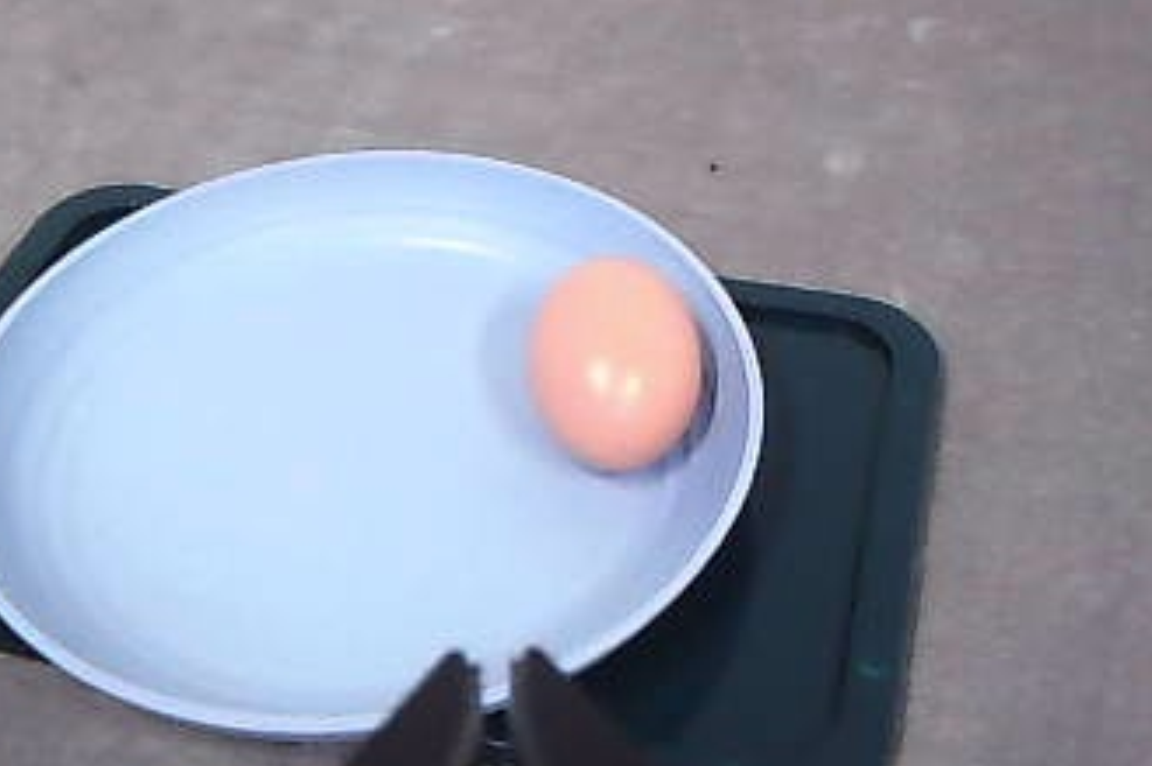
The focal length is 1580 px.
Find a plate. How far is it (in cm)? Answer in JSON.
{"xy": [253, 470], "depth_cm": 40.3}
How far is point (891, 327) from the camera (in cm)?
43.2
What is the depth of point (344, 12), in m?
0.576
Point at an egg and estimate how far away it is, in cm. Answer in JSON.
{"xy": [618, 337], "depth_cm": 38.0}
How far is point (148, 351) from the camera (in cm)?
42.8
